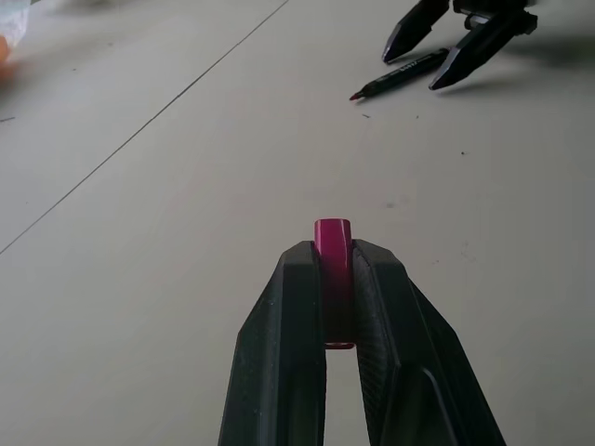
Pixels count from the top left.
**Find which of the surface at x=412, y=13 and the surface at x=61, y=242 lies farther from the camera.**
the surface at x=412, y=13

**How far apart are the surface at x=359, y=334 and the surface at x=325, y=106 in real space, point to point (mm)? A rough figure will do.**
about 235 mm

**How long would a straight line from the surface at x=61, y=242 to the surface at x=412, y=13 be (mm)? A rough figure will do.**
about 308 mm

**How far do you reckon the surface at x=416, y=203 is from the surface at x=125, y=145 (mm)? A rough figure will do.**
about 221 mm

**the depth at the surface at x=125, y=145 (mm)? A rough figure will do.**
about 283 mm

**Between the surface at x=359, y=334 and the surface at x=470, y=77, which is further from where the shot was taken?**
the surface at x=470, y=77

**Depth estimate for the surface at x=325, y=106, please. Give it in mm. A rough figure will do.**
about 284 mm

